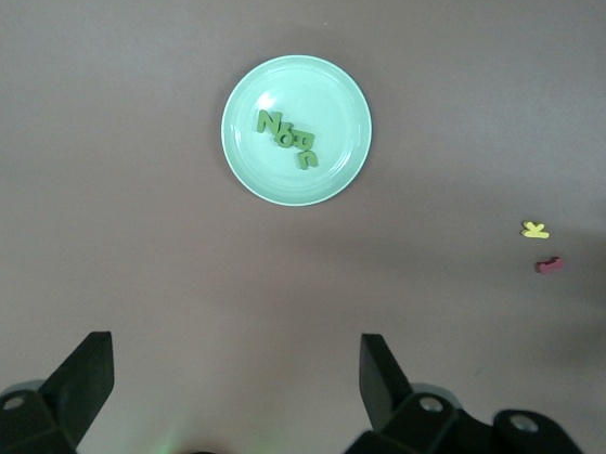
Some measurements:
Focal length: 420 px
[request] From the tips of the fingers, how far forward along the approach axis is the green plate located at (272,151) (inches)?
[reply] Measured along the approach axis, the fingertips are short of the green plate located at (272,151) by 17.0 inches.
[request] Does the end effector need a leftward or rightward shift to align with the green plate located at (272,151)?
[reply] Compared with the jaws, the green plate located at (272,151) is off to the right.
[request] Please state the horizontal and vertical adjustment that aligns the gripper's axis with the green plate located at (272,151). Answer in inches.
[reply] In the gripper's frame, pointing the fingers straight at the green plate located at (272,151) calls for a shift of 0.9 inches to the right and 3.6 inches up.
